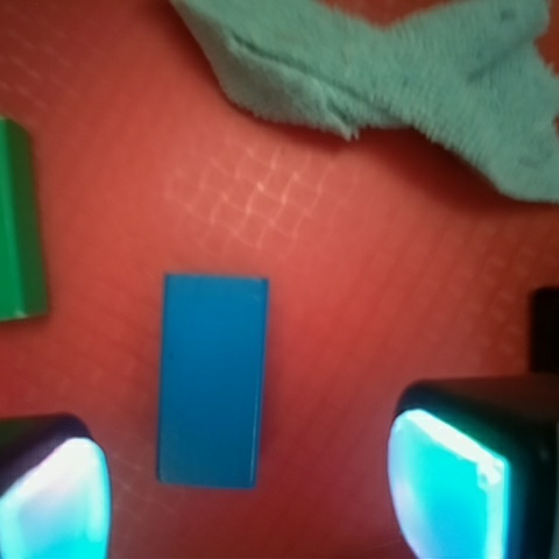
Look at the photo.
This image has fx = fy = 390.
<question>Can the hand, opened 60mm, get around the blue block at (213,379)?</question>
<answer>Yes</answer>
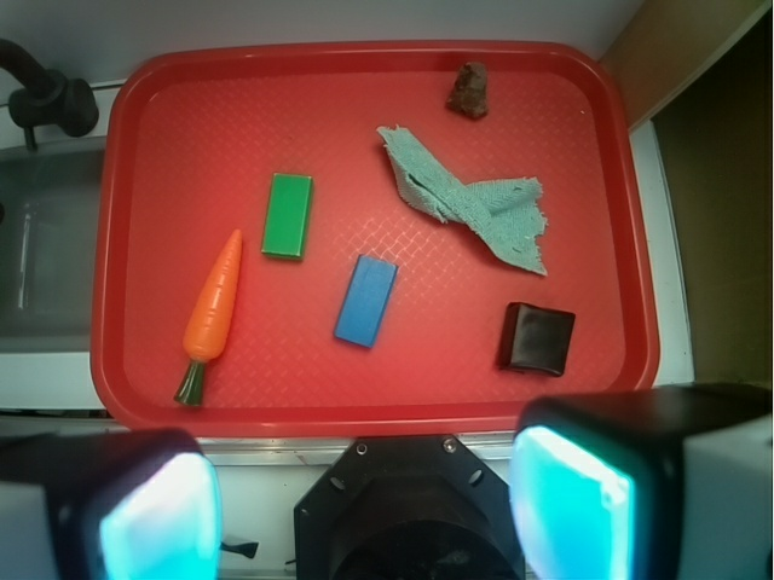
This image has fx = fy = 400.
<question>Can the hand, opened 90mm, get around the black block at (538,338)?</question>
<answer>Yes</answer>
